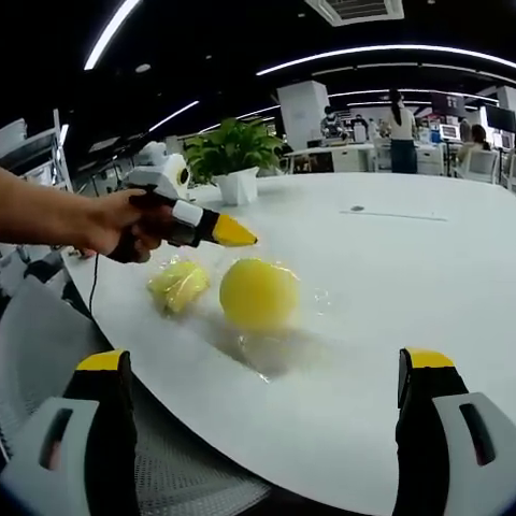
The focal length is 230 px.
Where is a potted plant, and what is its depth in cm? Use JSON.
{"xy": [228, 156], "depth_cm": 67.7}
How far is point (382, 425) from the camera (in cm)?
13.2
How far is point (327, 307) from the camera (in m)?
0.283
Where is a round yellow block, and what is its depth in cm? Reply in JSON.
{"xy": [259, 290], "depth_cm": 23.6}
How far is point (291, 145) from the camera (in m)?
5.497
